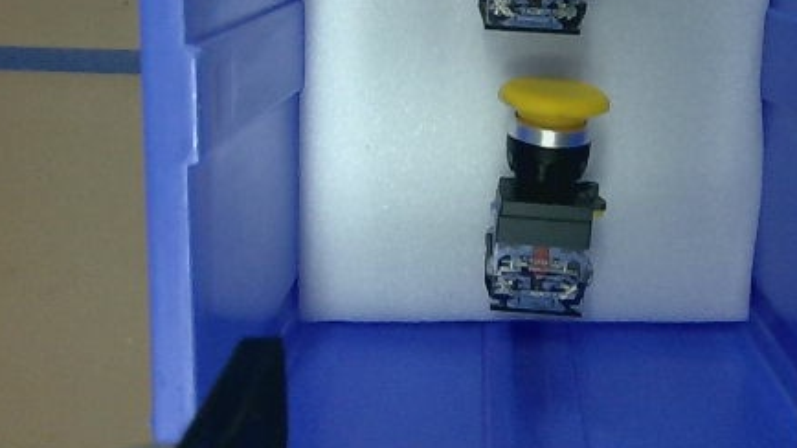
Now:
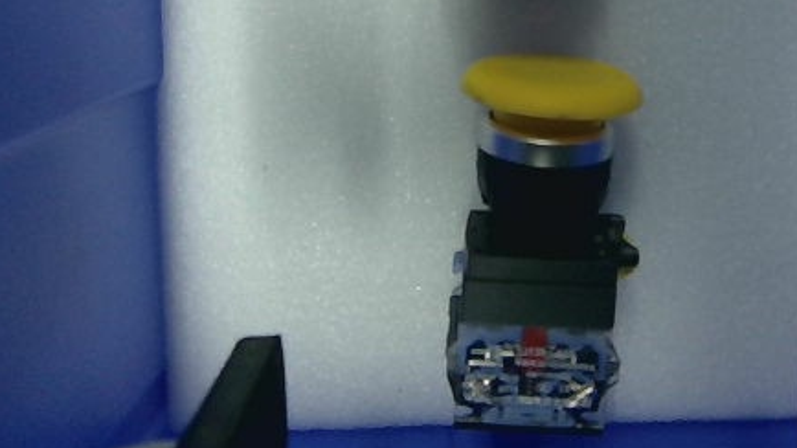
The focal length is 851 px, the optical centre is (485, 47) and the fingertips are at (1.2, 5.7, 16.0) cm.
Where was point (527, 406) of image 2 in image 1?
[535, 297]
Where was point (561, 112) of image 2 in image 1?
[559, 113]
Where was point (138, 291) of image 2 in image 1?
[284, 226]
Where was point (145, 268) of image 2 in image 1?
[291, 210]
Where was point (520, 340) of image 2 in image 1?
[532, 255]
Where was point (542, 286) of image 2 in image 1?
[546, 221]
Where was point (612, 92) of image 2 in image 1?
[591, 101]
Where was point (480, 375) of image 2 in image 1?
[506, 277]
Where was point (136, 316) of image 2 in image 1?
[282, 243]
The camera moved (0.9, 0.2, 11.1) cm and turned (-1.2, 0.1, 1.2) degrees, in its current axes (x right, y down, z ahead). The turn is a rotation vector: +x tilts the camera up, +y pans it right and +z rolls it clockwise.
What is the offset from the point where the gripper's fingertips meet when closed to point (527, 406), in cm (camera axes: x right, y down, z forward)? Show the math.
Match in image 1: (535, 297)
Lens distortion: small
Without the rotation = (535, 297) rotated by (1.2, -0.1, -1.2) degrees = (538, 277)
Shift in y = 277 - 406 = -129 px
Pixels from centre = 277 - 47 = 230 px
Depth = (focal length · move down - pixels from centre · move ahead) / shift = (851 · 0.2 - 230 · 11.1) / (-129) = (170.2 - 2553) / (-129) = -2382.8 / (-129) = 18.5 cm
Right of the camera = (x - centre x) · depth / focal length = (527 - 485) · 18.5 / 851 = 0.9 cm
Down from the camera = (y - centre y) · depth / focal length = (406 - 47) · 18.5 / 851 = 7.8 cm
Offset = (right, down, depth) - fingertips = (0.9, 7.8, 18.5) - (1.2, 5.7, 16.0) = (-0.3, 2.1, 2.5) cm
Is that point where the fingertips would close? no
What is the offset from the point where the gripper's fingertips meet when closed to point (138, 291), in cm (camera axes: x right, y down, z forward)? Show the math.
Match in image 1: (284, 226)
Lens distortion: small
Without the rotation = (284, 226) rotated by (1.2, -0.1, -1.2) degrees = (287, 212)
Shift in x = 287 - 138 = 149 px
Pixels from centre = 287 - 485 = -198 px
Depth = (focal length · move right - pixels from centre · move ahead) / shift = (851 · 0.9 - (-198) · 11.1) / 149 = (765.9 - (-2197.8)) / 149 = 2963.7 / 149 = 19.9 cm
Right of the camera = (x - centre x) · depth / focal length = (138 - 485) · 19.9 / 851 = -8.1 cm
Down from the camera = (y - centre y) · depth / focal length = (291 - 47) · 19.9 / 851 = 5.7 cm
Offset = (right, down, depth) - fingertips = (-8.1, 5.7, 19.9) - (1.2, 5.7, 16.0) = (-9.3, 0.0, 3.9) cm
Is that point where the fingertips would close? no
